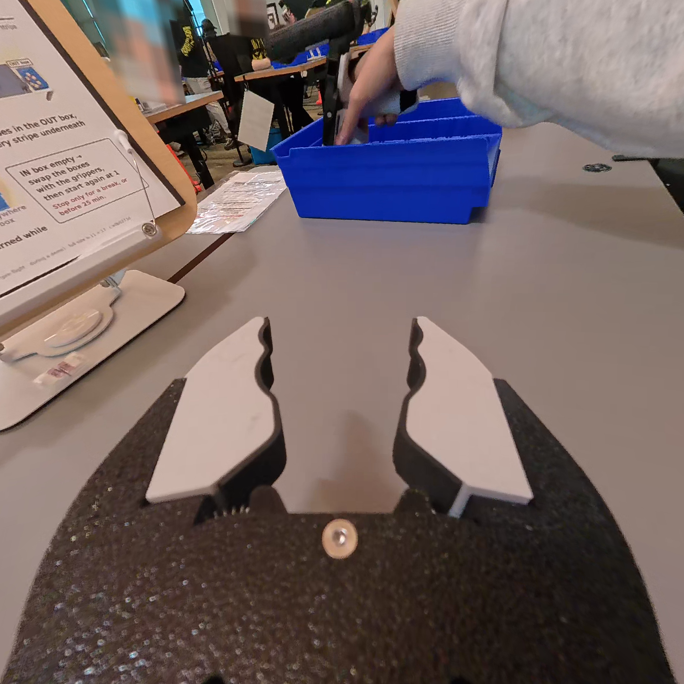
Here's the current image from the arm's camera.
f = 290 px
Find the distance between point (272, 454) and the camera. (in mm) -> Its depth is about 70 mm.
Identify whichever of point (451, 494) and point (5, 544) lies farther from the camera. -> Point (5, 544) is further.
Distance of point (14, 154) from camera < 90 mm? -> no
What's the distance from my viewpoint to point (450, 420) (mm)? -> 75 mm or so.
the depth at point (271, 139) (mm)? -> Roughly 3097 mm from the viewpoint.
